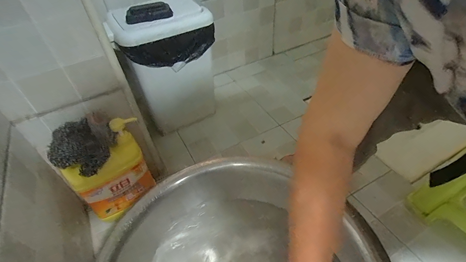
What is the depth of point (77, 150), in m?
0.450
